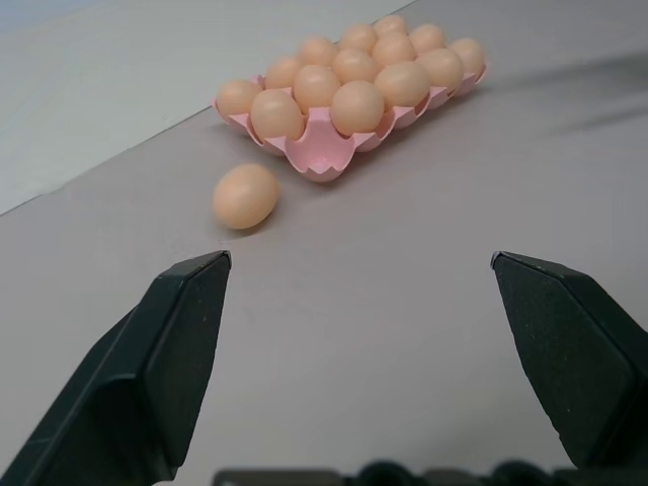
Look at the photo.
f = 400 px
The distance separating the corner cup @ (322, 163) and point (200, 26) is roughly 34 centimetres.
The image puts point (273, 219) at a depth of 27 centimetres.
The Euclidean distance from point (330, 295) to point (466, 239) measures 9 centimetres.
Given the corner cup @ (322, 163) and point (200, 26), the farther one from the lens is point (200, 26).
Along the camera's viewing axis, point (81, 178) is 30 centimetres out.
